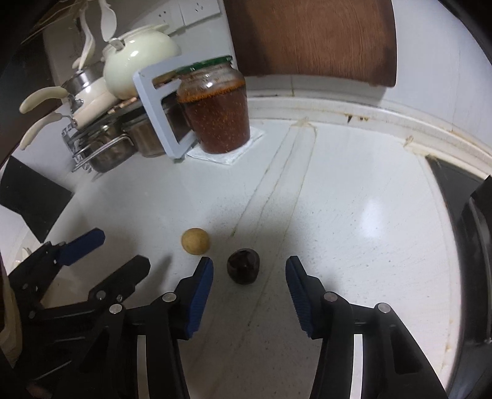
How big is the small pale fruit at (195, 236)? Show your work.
Actual size ≈ 2.5 cm
Edge pixels: (195, 227), (195, 254)
Size in the image = 254 − 227 = 27 px
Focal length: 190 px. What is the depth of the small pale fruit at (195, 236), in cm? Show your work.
Distance from the camera = focal length × actual size / size in the image = 190 × 2.5 / 27 = 17.6 cm
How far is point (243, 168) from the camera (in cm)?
25.2
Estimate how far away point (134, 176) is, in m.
0.311
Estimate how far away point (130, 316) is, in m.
0.064
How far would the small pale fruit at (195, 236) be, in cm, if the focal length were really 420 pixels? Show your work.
Distance from the camera = focal length × actual size / size in the image = 420 × 2.5 / 27 = 38.9 cm
